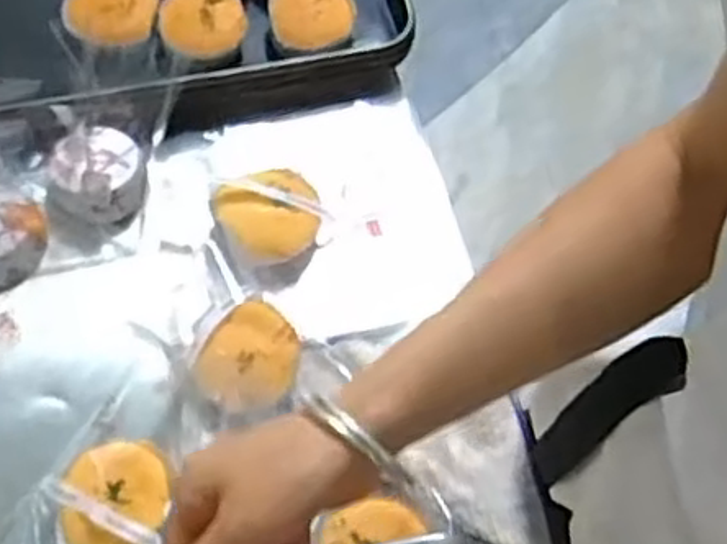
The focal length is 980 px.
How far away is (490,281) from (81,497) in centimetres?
34.1

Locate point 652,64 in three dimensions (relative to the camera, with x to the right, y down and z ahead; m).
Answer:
(0.527, -0.380, 1.814)

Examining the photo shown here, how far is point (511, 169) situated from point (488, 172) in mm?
40

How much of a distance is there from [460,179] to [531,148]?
0.458ft

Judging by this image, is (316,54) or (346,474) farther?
(316,54)

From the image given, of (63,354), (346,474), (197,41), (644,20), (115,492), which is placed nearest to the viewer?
(346,474)

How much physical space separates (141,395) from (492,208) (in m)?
1.052

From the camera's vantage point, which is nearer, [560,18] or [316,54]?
[316,54]

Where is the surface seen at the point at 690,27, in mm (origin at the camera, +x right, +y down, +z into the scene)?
(606, -457, 1845)

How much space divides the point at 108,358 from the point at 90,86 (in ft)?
0.728

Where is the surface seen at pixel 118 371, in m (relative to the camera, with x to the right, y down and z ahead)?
(-0.184, 0.074, 0.736)

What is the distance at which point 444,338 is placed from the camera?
469 millimetres

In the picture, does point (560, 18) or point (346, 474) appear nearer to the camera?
point (346, 474)

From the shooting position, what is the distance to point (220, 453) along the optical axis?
0.470 metres

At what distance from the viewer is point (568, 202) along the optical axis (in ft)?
1.602

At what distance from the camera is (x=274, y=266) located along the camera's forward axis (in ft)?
2.478

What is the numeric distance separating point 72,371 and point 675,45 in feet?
4.730

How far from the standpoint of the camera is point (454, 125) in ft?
5.786

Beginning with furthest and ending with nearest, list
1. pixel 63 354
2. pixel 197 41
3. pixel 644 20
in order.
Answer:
pixel 644 20 > pixel 197 41 > pixel 63 354

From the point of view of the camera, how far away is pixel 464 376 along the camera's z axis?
1.541 ft

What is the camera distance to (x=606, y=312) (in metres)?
0.484

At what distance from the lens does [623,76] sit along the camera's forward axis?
5.910 ft

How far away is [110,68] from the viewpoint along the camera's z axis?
79.3 cm
